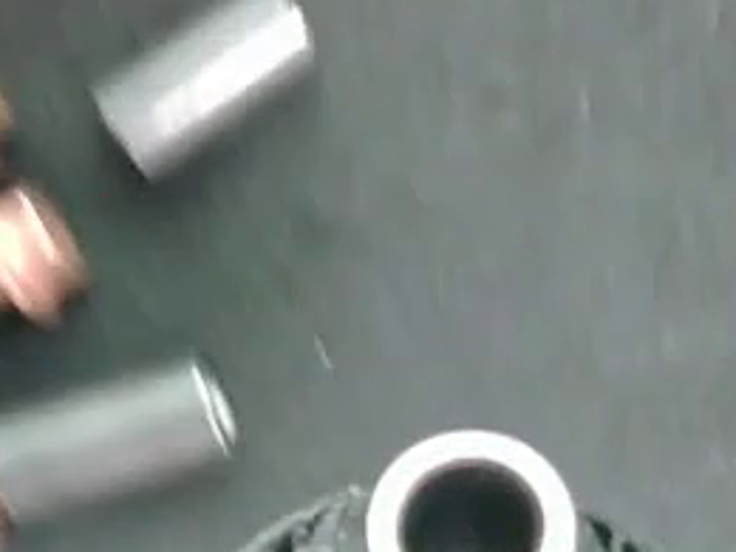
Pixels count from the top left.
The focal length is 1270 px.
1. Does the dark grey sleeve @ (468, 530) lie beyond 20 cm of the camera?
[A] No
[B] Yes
A
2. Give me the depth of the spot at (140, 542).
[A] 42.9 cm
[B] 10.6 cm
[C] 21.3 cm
C
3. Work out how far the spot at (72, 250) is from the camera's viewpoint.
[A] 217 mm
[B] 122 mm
A
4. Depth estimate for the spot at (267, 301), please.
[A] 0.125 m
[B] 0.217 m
B
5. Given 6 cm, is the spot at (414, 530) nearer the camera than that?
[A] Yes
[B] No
B
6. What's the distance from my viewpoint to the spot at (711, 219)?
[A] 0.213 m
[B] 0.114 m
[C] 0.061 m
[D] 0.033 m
A
